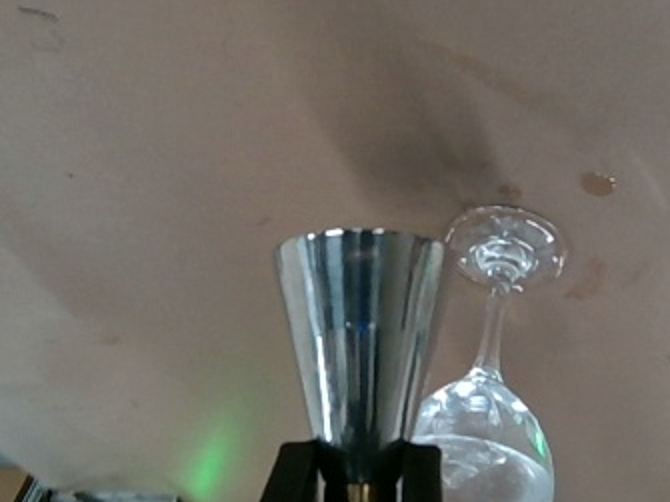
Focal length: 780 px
Q1. How far is the steel jigger near (361, 335) from me, looking through this camera? Round it.
A1. That's 15 centimetres.

Q2. How far is the surface at (321, 27) from me, looking through this camera? Round it.
A2. That's 35 centimetres.

Q3. How far is the surface at (501, 281) from me, looking through this camera? Round it.
A3. That's 45 centimetres.

Q4. How far is the surface at (487, 137) from me, looking through this camera? Round it.
A4. That's 37 centimetres.

Q5. How far is the surface at (631, 339) from me, looking through this camera? Round it.
A5. That's 47 centimetres.

Q6. How far is the surface at (585, 405) from me, looking through this camera? Round it.
A6. That's 53 centimetres.

Q7. For my depth test, please say which of the surface at (483, 97) and the surface at (641, 351) is the farther object.
A7. The surface at (641, 351), by depth.

Q8. Let me check the distance from the surface at (487, 137) to the steel jigger near (361, 335). Round it.
A8. 24 centimetres

